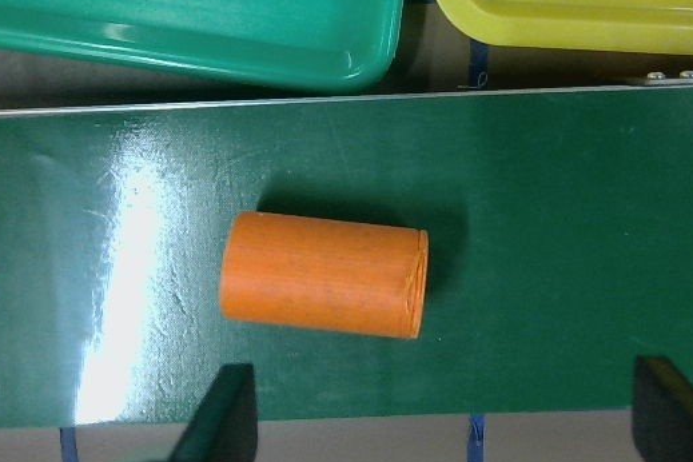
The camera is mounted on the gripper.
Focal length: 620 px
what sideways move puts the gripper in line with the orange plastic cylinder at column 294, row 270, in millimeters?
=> Maybe 52 mm left.
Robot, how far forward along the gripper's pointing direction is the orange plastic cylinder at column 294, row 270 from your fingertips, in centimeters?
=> 9.1 cm ahead.
